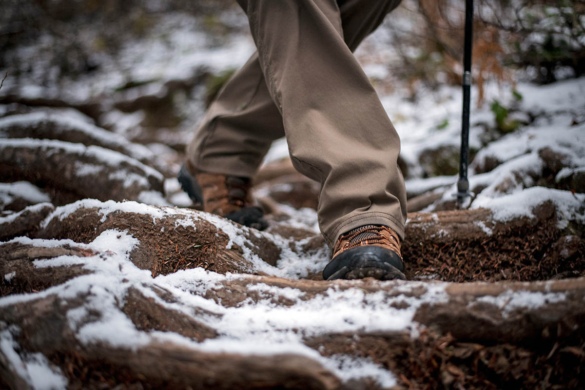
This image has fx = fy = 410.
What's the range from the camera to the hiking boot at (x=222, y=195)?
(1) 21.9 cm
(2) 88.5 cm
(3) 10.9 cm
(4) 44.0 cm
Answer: 2
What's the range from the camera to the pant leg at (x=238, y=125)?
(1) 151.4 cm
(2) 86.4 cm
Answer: 2
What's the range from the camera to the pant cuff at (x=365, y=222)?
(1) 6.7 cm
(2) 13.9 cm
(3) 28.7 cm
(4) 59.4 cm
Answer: 4
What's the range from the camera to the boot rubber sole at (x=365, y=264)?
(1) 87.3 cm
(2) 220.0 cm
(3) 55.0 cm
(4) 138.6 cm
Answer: 3
